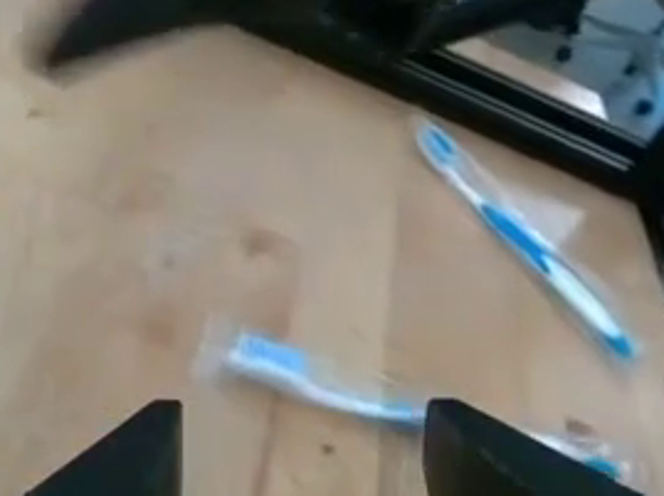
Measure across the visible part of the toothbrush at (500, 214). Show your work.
True size: about 18.8 cm
Edge pixels: (419, 129), (636, 355)
Size in pixels = sqrt((636 - 419)^2 + (355 - 129)^2) = 313 px
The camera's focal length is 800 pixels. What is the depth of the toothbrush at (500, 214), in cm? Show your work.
Depth = focal length * true size / size in pixels = 800 * 18.8 / 313 = 48.1 cm
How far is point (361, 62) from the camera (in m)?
0.548
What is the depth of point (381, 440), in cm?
32.6
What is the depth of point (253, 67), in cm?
51.6
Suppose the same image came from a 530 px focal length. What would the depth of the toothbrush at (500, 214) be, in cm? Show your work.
Depth = focal length * true size / size in pixels = 530 * 18.8 / 313 = 31.8 cm
